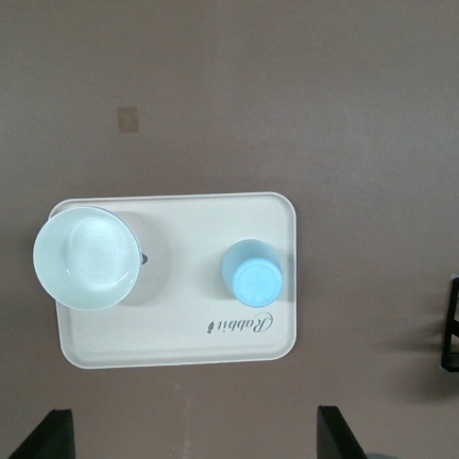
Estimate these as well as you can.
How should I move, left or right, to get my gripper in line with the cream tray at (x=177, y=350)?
Left.
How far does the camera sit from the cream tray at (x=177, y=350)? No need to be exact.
About 543mm.
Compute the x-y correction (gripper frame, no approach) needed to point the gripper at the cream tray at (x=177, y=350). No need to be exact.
Left 50mm, then down 90mm.
